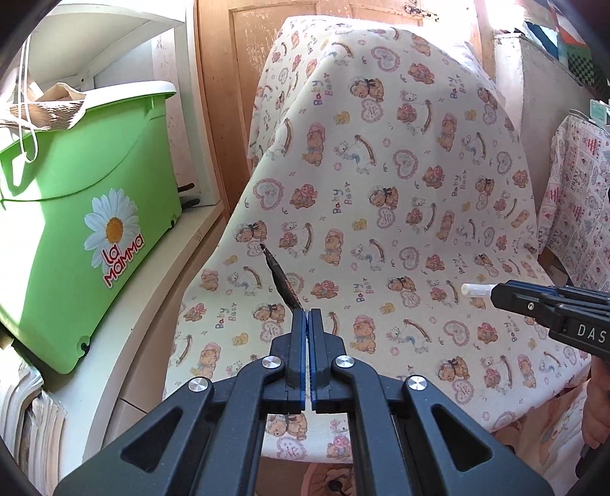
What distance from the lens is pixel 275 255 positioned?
0.981 feet

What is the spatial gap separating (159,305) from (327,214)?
0.845 feet

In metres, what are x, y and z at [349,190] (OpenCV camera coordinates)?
(0.055, -0.076, 0.266)

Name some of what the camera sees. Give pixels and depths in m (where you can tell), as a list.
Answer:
- thin dark wrapper [280,278]
- teddy-bear print sheet [381,190]: 0.260 m
- white shelf [160,275]: 0.295 m
- green plastic bin [76,228]

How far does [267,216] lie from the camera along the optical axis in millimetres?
257

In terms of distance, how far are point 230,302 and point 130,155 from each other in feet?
0.834

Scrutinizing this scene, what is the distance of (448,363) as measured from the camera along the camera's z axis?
18.5cm

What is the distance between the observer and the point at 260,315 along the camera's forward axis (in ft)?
0.848

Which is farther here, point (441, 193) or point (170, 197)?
point (170, 197)

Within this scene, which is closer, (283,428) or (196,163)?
(283,428)

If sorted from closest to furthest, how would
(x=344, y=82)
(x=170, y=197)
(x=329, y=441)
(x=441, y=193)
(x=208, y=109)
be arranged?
(x=329, y=441), (x=344, y=82), (x=441, y=193), (x=170, y=197), (x=208, y=109)

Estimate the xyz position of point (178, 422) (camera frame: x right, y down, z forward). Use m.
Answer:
(-0.038, 0.051, 0.050)

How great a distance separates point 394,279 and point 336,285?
7.8cm

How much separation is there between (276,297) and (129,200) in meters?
0.252

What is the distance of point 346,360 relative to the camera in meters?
0.078

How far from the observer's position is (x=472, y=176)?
0.802ft

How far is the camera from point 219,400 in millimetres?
61

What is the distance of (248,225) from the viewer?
25.2 cm
